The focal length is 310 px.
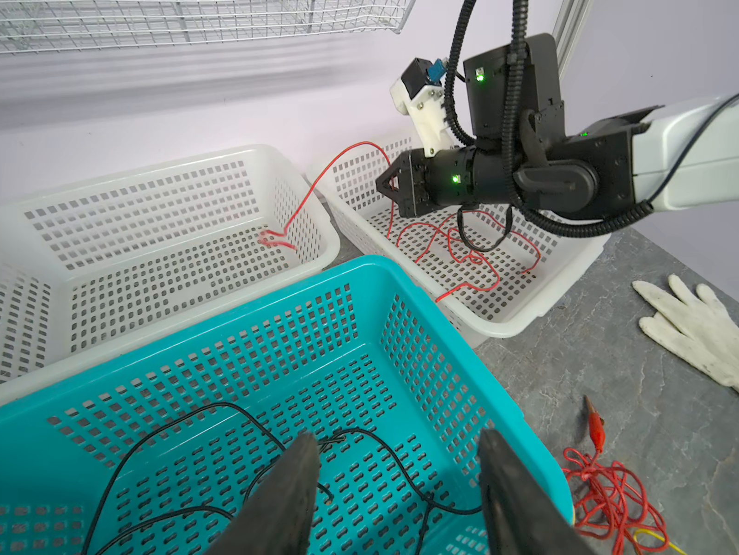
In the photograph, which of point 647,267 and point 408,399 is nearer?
point 408,399

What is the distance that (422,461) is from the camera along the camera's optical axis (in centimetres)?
30.4

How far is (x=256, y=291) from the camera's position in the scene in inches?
11.97

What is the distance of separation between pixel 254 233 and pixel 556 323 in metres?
0.461

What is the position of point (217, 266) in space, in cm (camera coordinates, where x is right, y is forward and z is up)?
(-21.6, 46.6, 1.6)

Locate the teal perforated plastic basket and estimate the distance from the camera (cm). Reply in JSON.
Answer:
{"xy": [365, 268], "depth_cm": 32.8}

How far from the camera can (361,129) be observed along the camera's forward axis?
55.5 centimetres

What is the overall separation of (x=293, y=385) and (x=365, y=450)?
101 millimetres

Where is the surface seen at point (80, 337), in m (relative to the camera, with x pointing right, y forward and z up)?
(-0.335, 0.391, -0.065)

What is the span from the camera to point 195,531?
0.275 meters

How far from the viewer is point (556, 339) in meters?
0.390

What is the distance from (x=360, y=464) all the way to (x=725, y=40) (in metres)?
0.723

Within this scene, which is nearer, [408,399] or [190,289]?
[408,399]

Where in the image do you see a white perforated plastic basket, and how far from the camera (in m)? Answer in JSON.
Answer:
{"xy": [524, 317], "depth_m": 0.285}

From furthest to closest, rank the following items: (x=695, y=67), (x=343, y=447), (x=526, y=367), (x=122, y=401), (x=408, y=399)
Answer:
1. (x=695, y=67)
2. (x=526, y=367)
3. (x=408, y=399)
4. (x=343, y=447)
5. (x=122, y=401)

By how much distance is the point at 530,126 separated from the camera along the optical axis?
0.775 ft

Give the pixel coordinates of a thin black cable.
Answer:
(231,405)

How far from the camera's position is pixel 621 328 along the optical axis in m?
0.401

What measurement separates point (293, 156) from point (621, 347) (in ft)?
1.807

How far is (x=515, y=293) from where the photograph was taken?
0.429 metres
